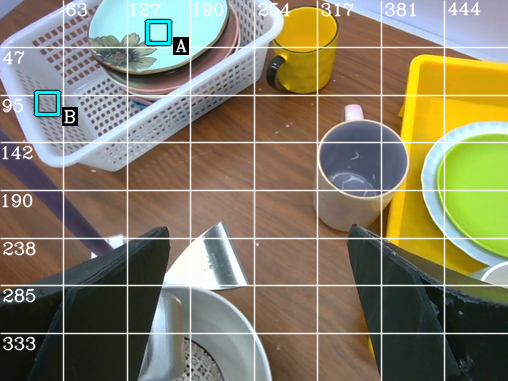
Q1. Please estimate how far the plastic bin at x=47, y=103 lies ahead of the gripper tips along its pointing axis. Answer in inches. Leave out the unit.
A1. 12.0

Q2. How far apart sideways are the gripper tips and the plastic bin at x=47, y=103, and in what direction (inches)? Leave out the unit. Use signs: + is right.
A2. -12.0

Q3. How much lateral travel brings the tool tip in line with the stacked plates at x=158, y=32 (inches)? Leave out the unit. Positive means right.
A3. -5.5

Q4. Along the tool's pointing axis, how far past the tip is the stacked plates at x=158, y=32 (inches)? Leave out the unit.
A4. 14.5

